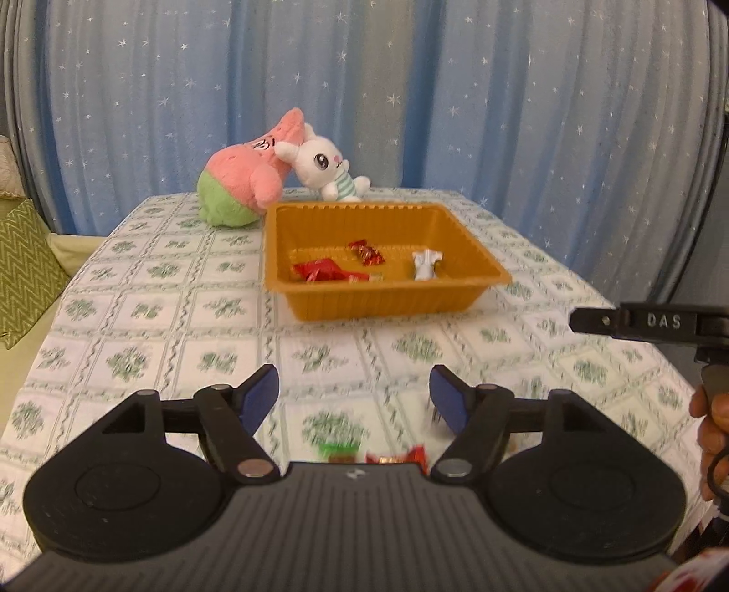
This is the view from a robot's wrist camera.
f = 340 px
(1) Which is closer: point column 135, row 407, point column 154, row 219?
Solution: point column 135, row 407
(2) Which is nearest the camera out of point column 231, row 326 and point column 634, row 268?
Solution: point column 231, row 326
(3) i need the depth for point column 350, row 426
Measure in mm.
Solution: 263
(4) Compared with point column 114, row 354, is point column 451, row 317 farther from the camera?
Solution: yes
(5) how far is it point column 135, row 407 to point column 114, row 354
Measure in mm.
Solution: 287
